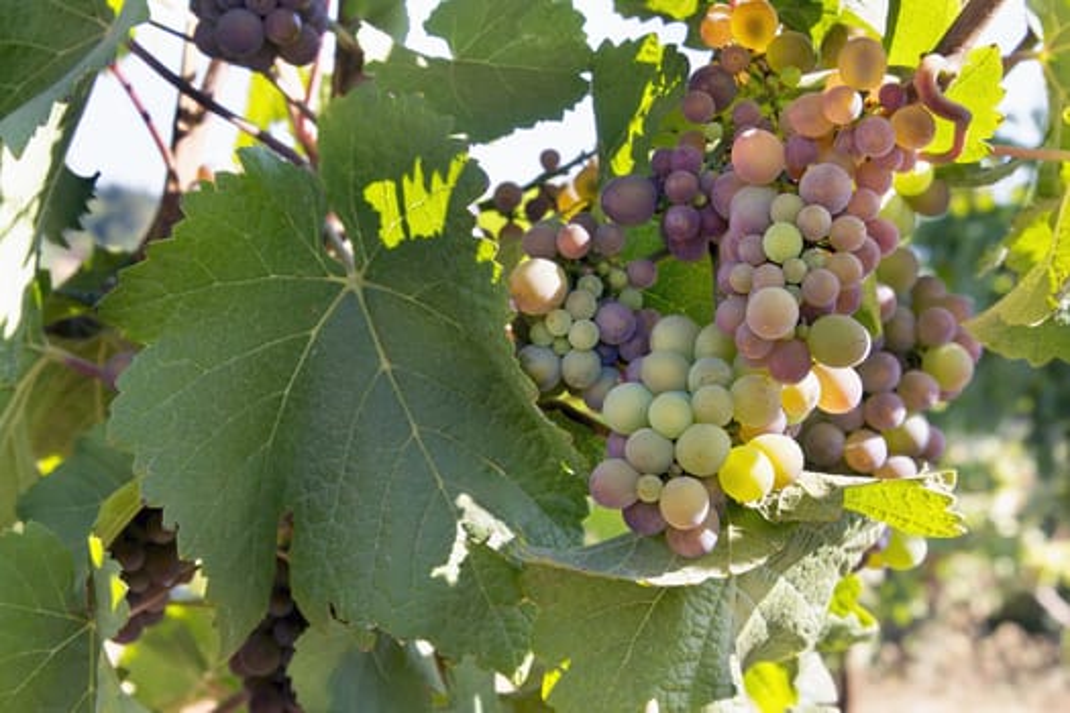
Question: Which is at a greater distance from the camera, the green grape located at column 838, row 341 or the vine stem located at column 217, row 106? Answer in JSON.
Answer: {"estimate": "vine stem"}

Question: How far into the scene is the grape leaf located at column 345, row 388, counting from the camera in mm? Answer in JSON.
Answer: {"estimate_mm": 478}

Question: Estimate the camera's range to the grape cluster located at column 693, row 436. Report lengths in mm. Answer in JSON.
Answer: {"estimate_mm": 420}

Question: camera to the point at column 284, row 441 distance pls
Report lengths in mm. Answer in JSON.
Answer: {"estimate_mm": 475}

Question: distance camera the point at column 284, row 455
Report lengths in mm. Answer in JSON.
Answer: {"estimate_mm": 475}

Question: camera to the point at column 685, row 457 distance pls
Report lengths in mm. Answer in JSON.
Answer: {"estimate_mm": 420}

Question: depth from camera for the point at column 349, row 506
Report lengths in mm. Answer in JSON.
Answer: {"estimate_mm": 465}

